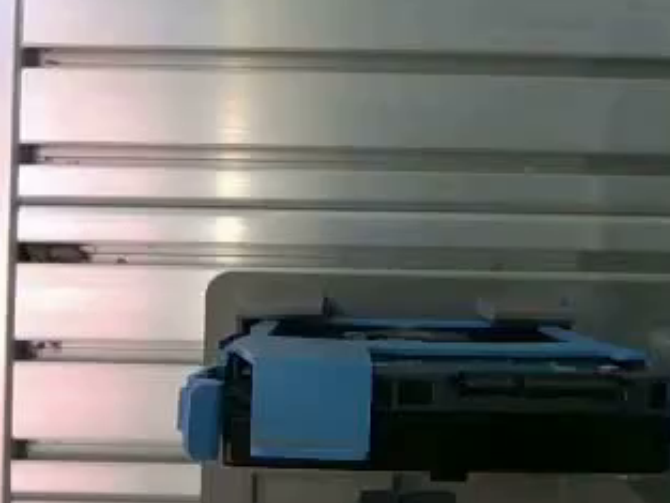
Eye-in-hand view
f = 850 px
pixel (198, 103) / the disk located at (450, 399) distance: 7.8 inches
direct distance pixel (608, 420)–pixel (54, 277): 9.4 inches
which nearer pixel (279, 317) or the disk located at (450, 399): The disk located at (450, 399)
distance from pixel (112, 497) to pixel (317, 446): 7.6 inches
